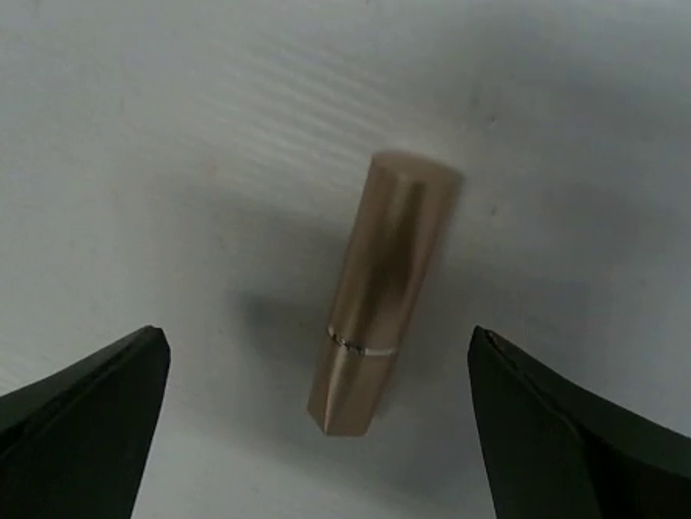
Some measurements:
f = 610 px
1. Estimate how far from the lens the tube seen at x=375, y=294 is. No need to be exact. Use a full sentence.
The camera sees the tube seen at x=375, y=294 at a depth of 152 mm.
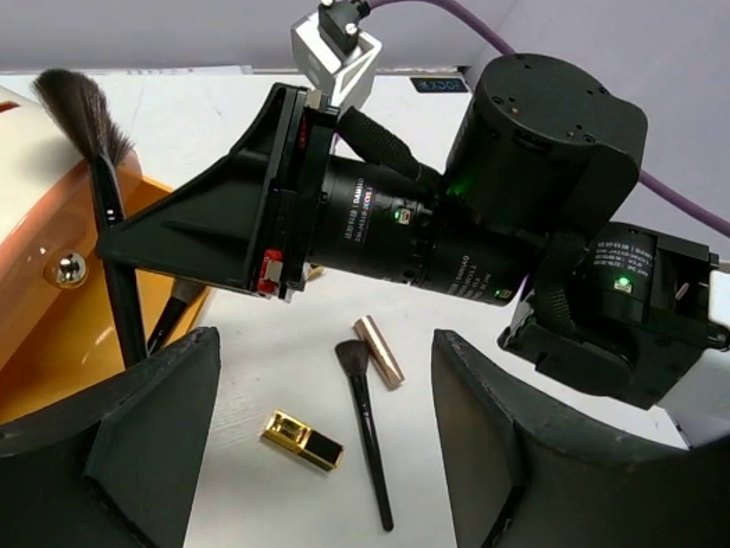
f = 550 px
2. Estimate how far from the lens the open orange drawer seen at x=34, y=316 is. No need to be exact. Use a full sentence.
The camera sees the open orange drawer seen at x=34, y=316 at a depth of 304 mm.
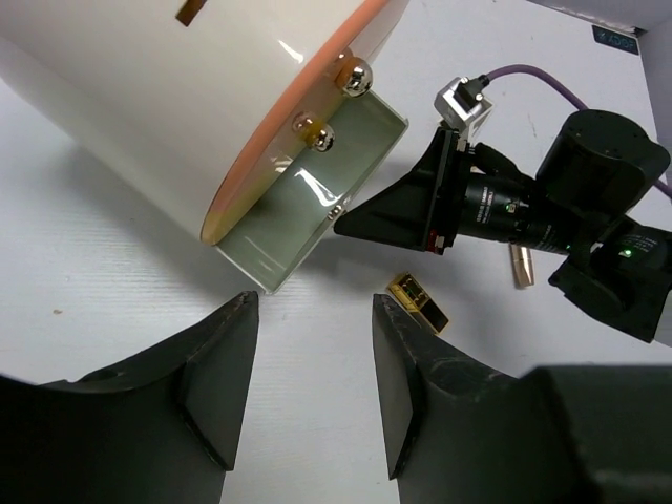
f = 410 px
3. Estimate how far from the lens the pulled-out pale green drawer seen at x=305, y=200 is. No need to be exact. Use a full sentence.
The camera sees the pulled-out pale green drawer seen at x=305, y=200 at a depth of 357 mm.
